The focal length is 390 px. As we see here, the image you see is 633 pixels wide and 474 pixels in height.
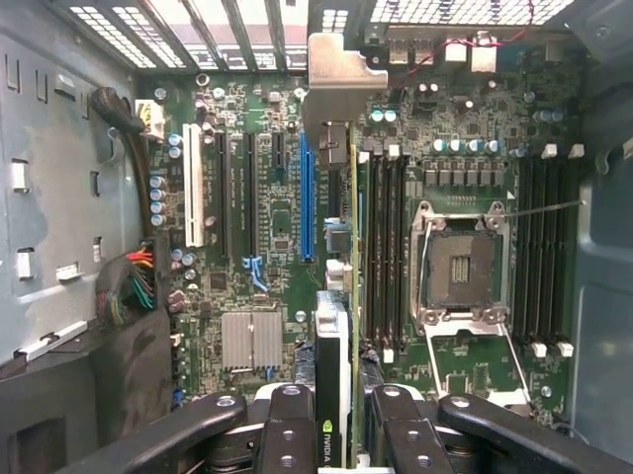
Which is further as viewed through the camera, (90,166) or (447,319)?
(447,319)

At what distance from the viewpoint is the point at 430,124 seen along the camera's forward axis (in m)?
0.287

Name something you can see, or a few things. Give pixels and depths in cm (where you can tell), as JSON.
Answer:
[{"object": "gpu", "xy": [334, 347]}, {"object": "green motherboard", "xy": [267, 228], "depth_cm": 28.9}]

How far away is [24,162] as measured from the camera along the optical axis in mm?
169

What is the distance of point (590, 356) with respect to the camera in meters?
0.284

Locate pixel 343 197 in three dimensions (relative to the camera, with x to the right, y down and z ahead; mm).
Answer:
(21, -32, 287)

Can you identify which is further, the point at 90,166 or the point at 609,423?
the point at 609,423

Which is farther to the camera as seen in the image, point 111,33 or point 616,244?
point 616,244

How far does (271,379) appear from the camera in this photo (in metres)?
0.300

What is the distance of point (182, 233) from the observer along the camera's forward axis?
286 millimetres

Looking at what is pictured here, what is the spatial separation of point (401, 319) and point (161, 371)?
0.565ft

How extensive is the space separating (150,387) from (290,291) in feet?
0.369

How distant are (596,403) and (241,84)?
1.135ft

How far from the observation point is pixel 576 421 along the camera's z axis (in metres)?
0.299

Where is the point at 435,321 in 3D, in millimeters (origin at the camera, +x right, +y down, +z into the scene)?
(90, 60, 292)

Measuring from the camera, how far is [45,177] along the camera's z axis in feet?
0.599

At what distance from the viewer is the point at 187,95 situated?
28.0 cm

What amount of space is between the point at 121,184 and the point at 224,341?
0.434 feet
